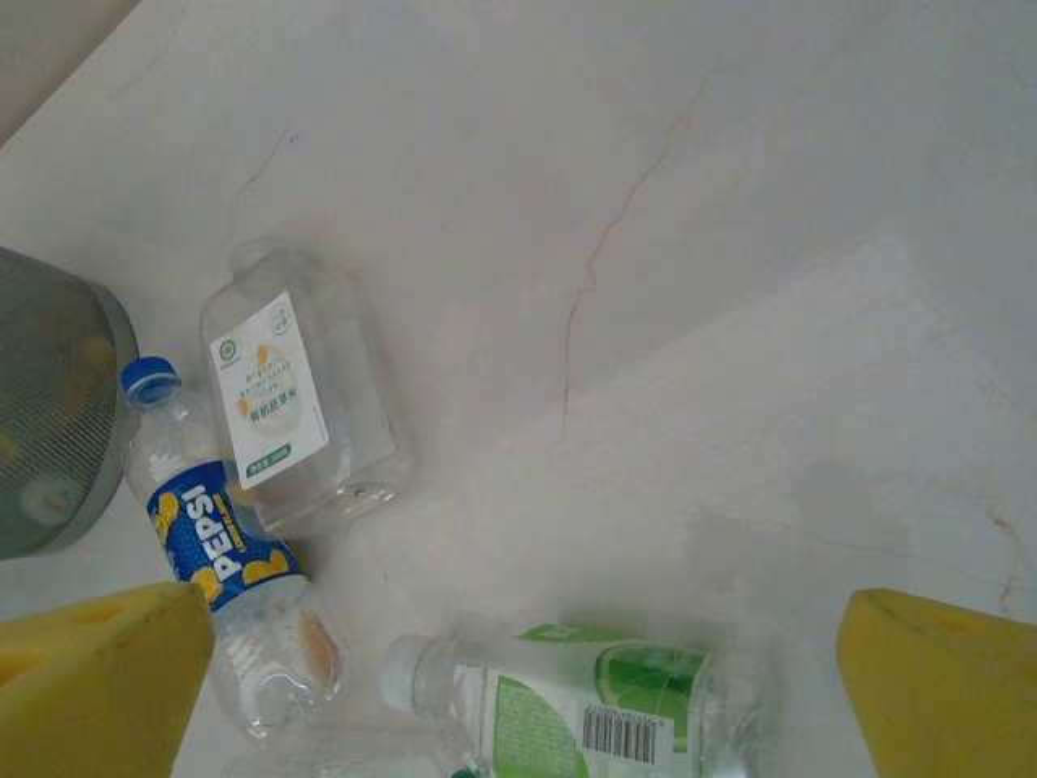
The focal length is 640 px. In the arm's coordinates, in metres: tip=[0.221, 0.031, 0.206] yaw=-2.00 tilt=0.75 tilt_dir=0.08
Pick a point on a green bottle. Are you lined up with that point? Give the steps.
Green bottle: at (584, 697)
Where the gripper would land if lowered straight down: (716, 541)
Offset right in the image ≈ -0.041 m
Offset up in the image ≈ -0.053 m
Image right, in the arm's axes = (cos(yaw), sin(yaw)) = (cos(-2.00), sin(-2.00)) = (-0.416, -0.909)
Image up, in the arm's axes = (-sin(yaw), cos(yaw)) = (0.909, -0.416)
Move = offset right * image right + offset up * image up = -0.041 * (-0.416, -0.909) + (-0.053) * (0.909, -0.416) = (-0.031, 0.059) m
New position = tip + move = (0.221, 0.031) + (-0.031, 0.059) = (0.190, 0.090) m
Distance to move = sqrt((-0.031)^2 + 0.059^2) = 0.067 m
Lined up (within 0.02 m)? 0.067 >= 0.02, so no
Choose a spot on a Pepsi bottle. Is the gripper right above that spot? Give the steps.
Pepsi bottle: at (227, 559)
Where the gripper would land if lowered straight down: (716, 541)
Offset right in the image ≈ -0.228 m
Offset up in the image ≈ -0.013 m
Image right, in the arm's axes = (cos(yaw), sin(yaw)) = (cos(-2.00), sin(-2.00)) = (-0.416, -0.909)
Image up, in the arm's axes = (-sin(yaw), cos(yaw)) = (0.909, -0.416)
Move = offset right * image right + offset up * image up = -0.228 * (-0.416, -0.909) + (-0.013) * (0.909, -0.416) = (0.083, 0.213) m
New position = tip + move = (0.221, 0.031) + (0.083, 0.213) = (0.304, 0.244) m
Distance to move = sqrt(0.083^2 + 0.213^2) = 0.229 m
Lined up (within 0.02 m)? 0.229 >= 0.02, so no
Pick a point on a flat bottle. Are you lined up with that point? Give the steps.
Flat bottle: at (292, 397)
Where the gripper would land if lowered straight down: (716, 541)
Offset right in the image ≈ -0.191 m
Offset up in the image ≈ 0.066 m
Image right, in the arm's axes = (cos(yaw), sin(yaw)) = (cos(-2.00), sin(-2.00)) = (-0.416, -0.909)
Image up, in the arm's axes = (-sin(yaw), cos(yaw)) = (0.909, -0.416)
Move = offset right * image right + offset up * image up = -0.191 * (-0.416, -0.909) + 0.066 * (0.909, -0.416) = (0.139, 0.146) m
New position = tip + move = (0.221, 0.031) + (0.139, 0.146) = (0.360, 0.177) m
Distance to move = sqrt(0.139^2 + 0.146^2) = 0.202 m
Lined up (within 0.02 m)? 0.202 >= 0.02, so no
